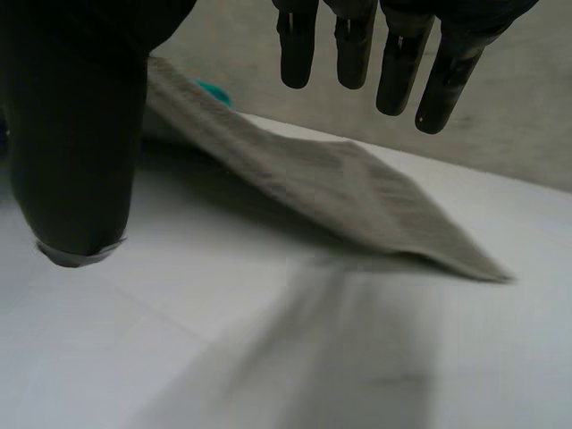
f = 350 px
<question>depth check: the spot at pixel (268, 21) vs the spot at pixel (475, 229), which is farther
A: the spot at pixel (268, 21) B: the spot at pixel (475, 229)</question>
<answer>A</answer>
<question>In terms of distance to the camera, which is greater: the spot at pixel (467, 207) or the spot at pixel (333, 18)?
A: the spot at pixel (467, 207) B: the spot at pixel (333, 18)</question>
<answer>B</answer>
<question>how far is it the spot at pixel (492, 249) to the spot at pixel (473, 177)
A: 10.1 inches B: 21.1 inches C: 4.9 inches D: 43.9 inches</question>
<answer>A</answer>
